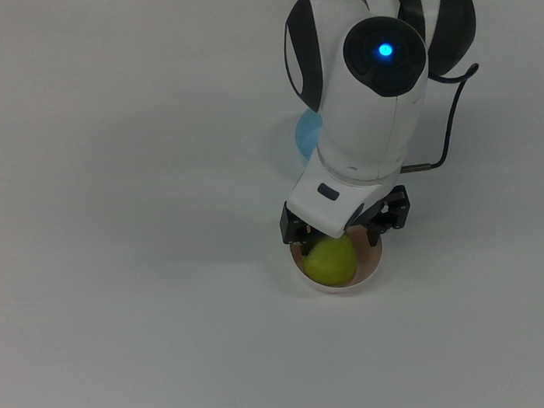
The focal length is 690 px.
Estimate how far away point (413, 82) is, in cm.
56.1
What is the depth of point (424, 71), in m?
0.567
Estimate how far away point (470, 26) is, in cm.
65.0
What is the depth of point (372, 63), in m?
0.557
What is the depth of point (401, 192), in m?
0.790
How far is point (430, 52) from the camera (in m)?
0.648
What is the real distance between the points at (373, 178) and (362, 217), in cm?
9.1
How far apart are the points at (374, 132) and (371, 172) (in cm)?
6.6
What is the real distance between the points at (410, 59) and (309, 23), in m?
0.112
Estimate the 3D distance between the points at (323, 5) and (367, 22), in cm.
6.9
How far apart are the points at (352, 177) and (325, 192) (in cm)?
3.0
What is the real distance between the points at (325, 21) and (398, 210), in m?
0.260
